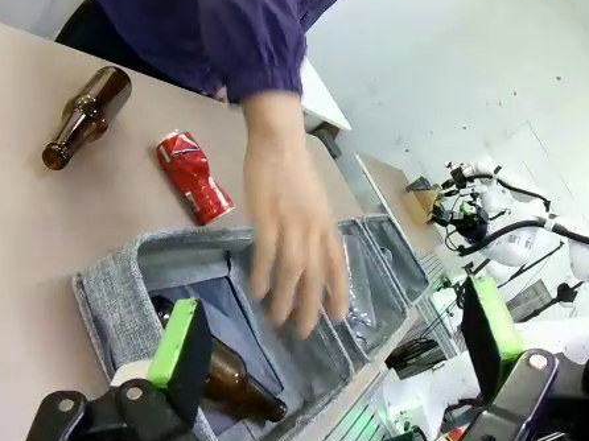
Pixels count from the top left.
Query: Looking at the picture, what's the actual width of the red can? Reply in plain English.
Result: I'd put it at 52 mm.
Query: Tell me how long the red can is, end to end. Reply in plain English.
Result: About 127 mm.
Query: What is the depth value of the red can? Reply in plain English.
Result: Around 609 mm.
